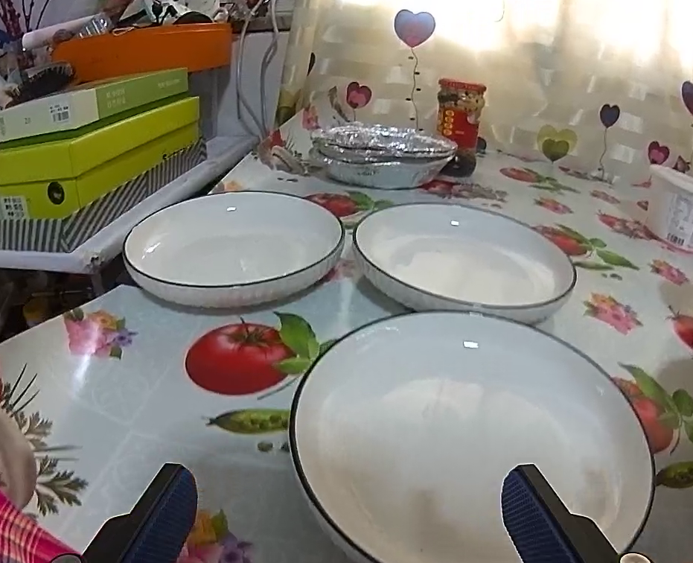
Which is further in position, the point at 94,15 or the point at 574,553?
the point at 94,15

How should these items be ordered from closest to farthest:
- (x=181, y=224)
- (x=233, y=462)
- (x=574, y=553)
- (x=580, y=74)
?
1. (x=574, y=553)
2. (x=233, y=462)
3. (x=181, y=224)
4. (x=580, y=74)

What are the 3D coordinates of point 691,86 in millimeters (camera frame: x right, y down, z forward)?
(623, -389, 608)

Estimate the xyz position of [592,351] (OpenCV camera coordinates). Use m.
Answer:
(0.176, 0.045, 0.291)

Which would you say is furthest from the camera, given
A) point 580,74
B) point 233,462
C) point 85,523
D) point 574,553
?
point 580,74

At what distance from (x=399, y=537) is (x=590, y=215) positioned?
52.7cm

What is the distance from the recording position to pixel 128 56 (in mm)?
574

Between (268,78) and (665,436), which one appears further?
(268,78)

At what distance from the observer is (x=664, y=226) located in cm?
49.8

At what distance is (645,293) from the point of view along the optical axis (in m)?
0.37

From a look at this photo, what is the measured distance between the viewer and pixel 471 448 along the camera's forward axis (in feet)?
0.69

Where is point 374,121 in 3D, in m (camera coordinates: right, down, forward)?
(0.047, -0.282, 0.765)

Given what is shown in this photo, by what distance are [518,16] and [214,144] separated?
562 mm

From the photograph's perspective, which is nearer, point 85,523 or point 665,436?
point 85,523

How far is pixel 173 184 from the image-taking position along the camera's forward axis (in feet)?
1.84

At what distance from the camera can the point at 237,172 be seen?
20.30 inches

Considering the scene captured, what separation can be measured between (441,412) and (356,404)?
4.6cm

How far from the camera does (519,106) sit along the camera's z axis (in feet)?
2.31

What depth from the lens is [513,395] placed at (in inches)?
9.44

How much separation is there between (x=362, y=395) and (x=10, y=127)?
0.48 m

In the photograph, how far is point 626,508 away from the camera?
0.16 meters

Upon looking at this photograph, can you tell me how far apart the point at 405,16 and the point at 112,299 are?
0.60 m

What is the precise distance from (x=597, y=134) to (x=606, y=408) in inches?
26.00
